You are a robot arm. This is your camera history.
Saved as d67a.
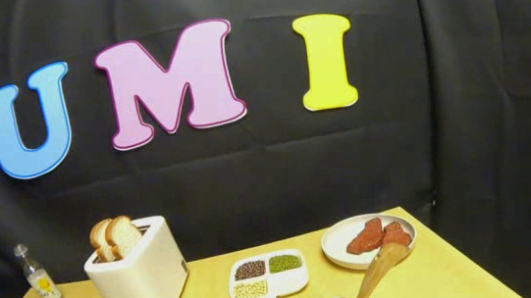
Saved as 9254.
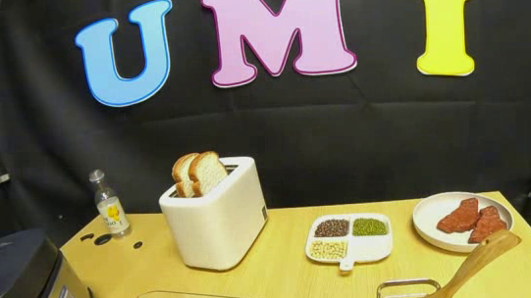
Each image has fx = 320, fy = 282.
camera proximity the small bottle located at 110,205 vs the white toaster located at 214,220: The white toaster
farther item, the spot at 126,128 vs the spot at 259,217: The spot at 126,128
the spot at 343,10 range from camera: 27.2 inches
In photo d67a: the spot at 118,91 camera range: 29.2 inches
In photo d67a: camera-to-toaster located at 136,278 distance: 18.5 inches
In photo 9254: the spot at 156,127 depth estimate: 33.0 inches
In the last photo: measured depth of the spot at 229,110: 31.3 inches
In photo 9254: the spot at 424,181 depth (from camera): 30.2 inches
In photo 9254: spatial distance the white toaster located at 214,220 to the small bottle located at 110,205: 14.3 inches
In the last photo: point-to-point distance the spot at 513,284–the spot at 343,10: 29.2 inches
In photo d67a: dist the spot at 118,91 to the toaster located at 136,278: 20.4 inches
